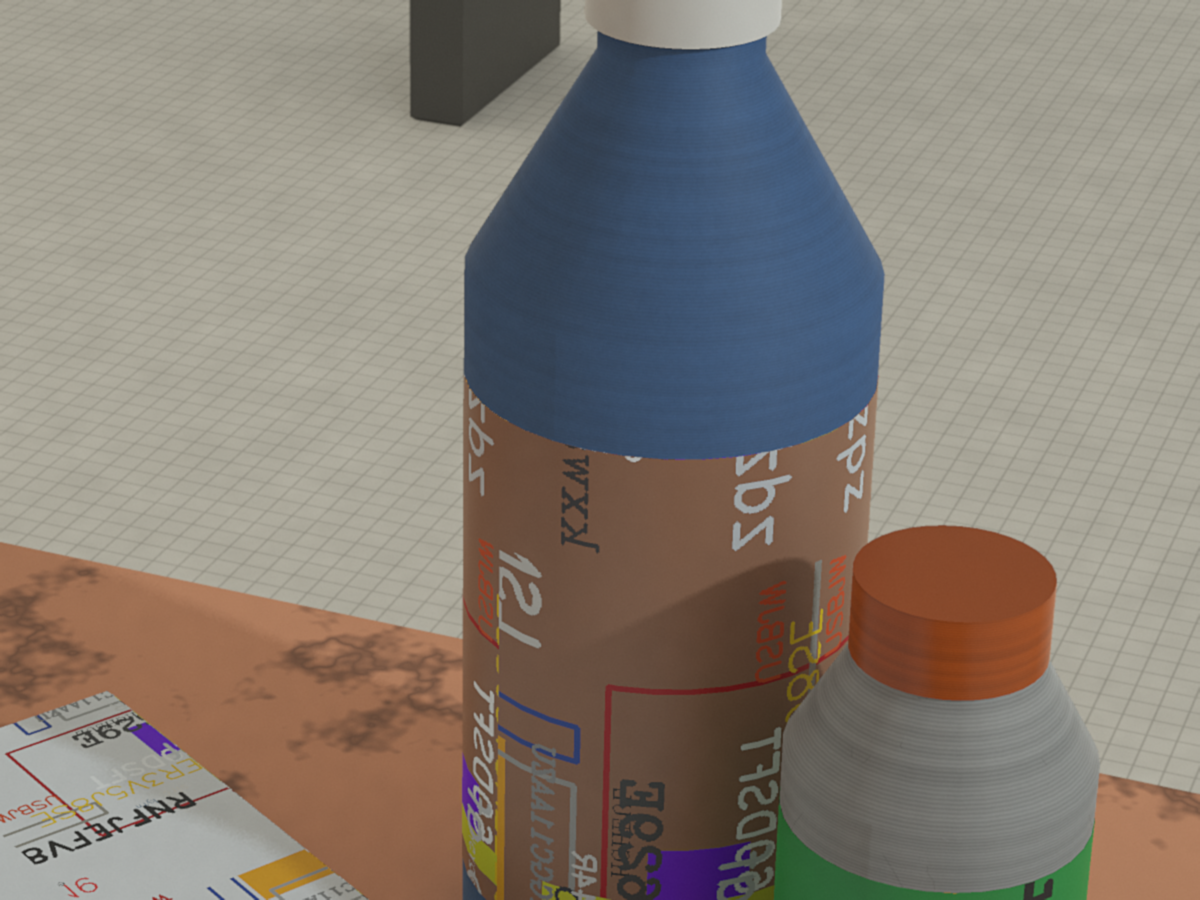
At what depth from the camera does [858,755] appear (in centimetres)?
47.4

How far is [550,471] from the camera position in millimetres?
499

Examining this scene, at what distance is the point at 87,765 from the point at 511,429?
125mm

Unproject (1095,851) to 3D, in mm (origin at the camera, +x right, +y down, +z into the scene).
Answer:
(90, 73, 591)

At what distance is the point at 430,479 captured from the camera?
2343 millimetres

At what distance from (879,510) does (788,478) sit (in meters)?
1.824

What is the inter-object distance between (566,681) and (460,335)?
2.064 meters

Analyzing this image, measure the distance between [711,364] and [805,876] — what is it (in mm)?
78

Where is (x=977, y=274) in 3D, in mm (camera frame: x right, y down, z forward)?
(315, -147, 2704)

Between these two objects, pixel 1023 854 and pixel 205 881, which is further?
pixel 205 881

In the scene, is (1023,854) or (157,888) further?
(157,888)

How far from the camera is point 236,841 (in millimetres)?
558

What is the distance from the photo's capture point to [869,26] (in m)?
3.270

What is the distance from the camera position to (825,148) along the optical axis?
296.0 centimetres

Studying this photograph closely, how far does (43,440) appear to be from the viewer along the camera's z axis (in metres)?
2.387

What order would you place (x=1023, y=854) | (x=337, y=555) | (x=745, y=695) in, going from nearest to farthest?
(x=1023, y=854) → (x=745, y=695) → (x=337, y=555)

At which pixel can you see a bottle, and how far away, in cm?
(940, 736), 47.0 cm

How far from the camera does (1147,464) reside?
2.390 m
